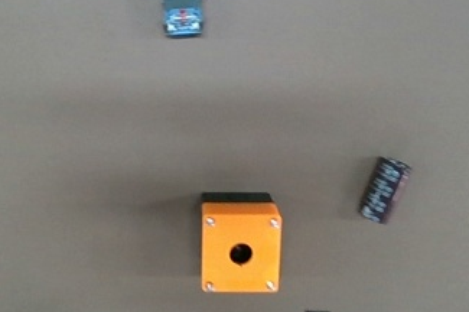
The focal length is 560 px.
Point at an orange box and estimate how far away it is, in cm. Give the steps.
Position in the image: (241, 221)
Endpoints: (242, 192), (242, 292)
Apparent size = 292 - 192 = 100 px
Physical size ≈ 9.5 cm
Depth = focal length · physical size / apparent size = 560 · 9.5 / 100 = 53.2 cm
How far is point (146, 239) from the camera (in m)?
0.586
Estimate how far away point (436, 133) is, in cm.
55.9
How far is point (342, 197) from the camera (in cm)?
57.5
